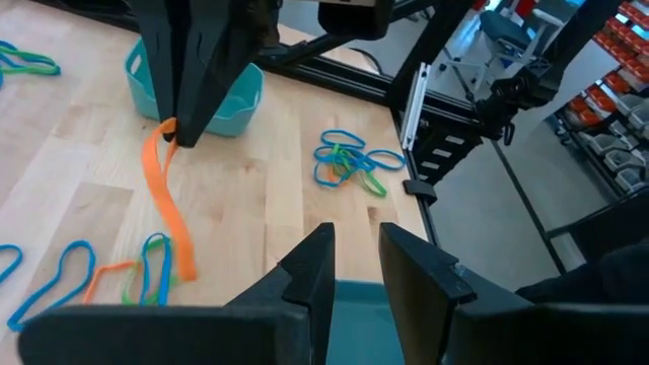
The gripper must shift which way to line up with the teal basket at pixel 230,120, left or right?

left

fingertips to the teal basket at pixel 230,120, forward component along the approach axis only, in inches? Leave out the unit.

12.2

